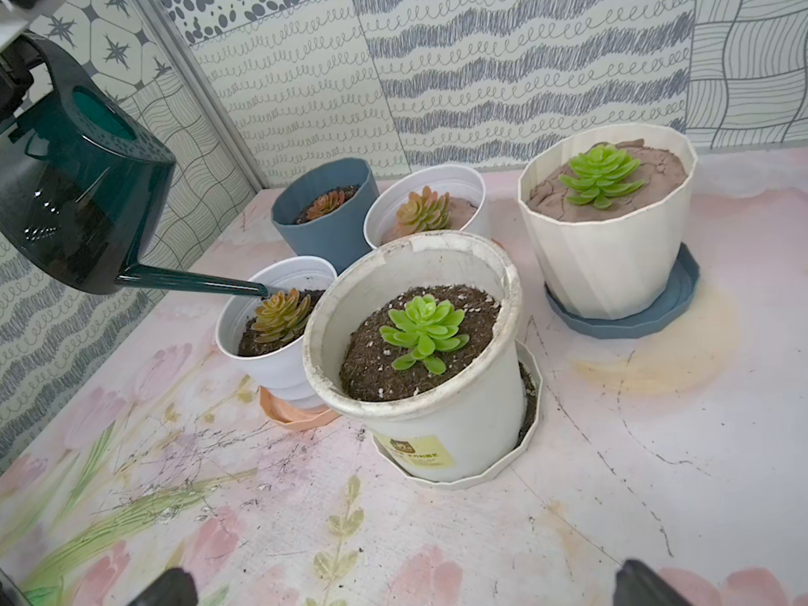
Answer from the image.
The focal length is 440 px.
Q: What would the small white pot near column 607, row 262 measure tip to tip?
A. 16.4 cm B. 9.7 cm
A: A
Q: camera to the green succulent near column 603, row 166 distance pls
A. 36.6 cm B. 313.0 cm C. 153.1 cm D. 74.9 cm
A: A
